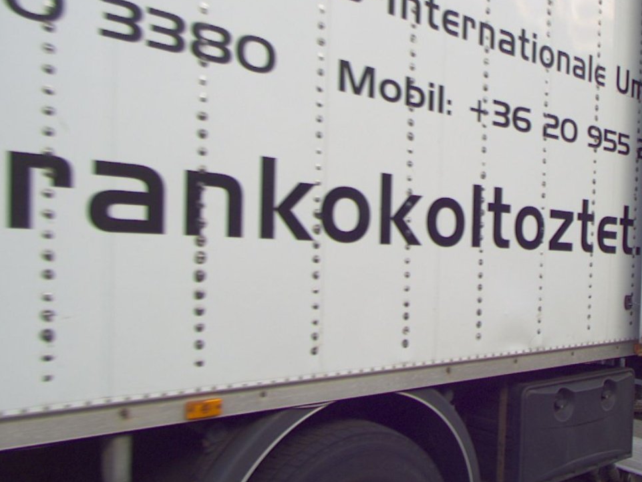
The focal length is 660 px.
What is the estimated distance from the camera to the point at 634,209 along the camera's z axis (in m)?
3.38

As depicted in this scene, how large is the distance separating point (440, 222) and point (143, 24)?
1.26 m

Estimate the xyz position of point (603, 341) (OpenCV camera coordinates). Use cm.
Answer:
(144, 49, 319)

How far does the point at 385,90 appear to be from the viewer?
2419 millimetres

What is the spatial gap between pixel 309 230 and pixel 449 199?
0.67 metres

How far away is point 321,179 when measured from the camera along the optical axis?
222 cm

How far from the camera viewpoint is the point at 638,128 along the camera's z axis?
133 inches

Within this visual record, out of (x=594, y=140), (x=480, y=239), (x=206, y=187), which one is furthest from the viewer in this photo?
(x=594, y=140)

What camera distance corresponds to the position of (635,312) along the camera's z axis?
3.36 m

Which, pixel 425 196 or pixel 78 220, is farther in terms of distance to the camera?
pixel 425 196

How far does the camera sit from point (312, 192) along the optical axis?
2.28 meters

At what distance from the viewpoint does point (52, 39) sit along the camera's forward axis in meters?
1.82

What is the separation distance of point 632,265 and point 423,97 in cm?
170

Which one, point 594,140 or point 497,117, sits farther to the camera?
point 594,140

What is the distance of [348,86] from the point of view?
2.32 m

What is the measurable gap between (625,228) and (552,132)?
30.5 inches

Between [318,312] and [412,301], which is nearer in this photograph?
[318,312]

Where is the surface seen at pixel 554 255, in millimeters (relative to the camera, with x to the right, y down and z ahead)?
(1088, 65, 2977)

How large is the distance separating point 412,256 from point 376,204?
283mm

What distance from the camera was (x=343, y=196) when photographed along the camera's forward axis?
2.36 metres

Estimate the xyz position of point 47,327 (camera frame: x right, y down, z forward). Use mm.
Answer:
(-683, 216, 1818)

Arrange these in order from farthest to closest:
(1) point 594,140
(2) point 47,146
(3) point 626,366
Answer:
(3) point 626,366
(1) point 594,140
(2) point 47,146

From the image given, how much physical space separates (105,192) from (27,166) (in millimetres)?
195
